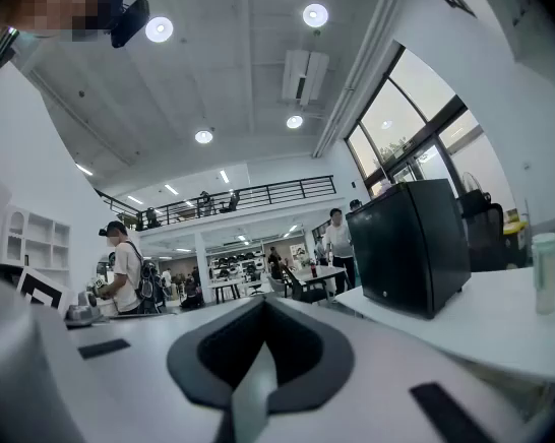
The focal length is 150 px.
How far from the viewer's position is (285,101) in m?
4.146

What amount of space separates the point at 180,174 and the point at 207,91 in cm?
304.9

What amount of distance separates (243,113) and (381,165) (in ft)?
14.636

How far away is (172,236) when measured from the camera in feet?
13.980

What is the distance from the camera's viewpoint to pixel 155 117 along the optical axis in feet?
11.203

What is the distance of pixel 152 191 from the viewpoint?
18.186 ft

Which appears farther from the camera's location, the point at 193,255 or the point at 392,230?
the point at 193,255

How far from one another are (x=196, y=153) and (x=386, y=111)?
610.3 cm

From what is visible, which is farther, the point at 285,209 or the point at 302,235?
the point at 302,235

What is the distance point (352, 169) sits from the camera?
4540 millimetres

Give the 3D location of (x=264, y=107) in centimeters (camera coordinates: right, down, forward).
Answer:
(-36.4, -366.4, 424.7)

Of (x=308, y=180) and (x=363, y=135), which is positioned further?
(x=308, y=180)

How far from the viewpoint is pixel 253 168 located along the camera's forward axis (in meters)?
5.634

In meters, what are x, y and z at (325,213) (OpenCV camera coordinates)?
(1.865, -0.295, 5.829)

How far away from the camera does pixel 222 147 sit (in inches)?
202.87

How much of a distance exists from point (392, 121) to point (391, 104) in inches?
16.85

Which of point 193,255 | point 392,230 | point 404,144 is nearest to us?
point 392,230

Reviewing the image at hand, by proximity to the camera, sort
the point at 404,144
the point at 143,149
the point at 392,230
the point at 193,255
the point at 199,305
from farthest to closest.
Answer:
1. the point at 193,255
2. the point at 143,149
3. the point at 199,305
4. the point at 404,144
5. the point at 392,230

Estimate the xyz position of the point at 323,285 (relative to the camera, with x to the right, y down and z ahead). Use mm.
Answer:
(616, 838, 1919)

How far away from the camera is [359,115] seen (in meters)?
3.802

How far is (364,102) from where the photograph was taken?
332.9cm

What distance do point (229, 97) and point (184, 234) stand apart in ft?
14.498

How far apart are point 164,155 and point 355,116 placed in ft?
22.159
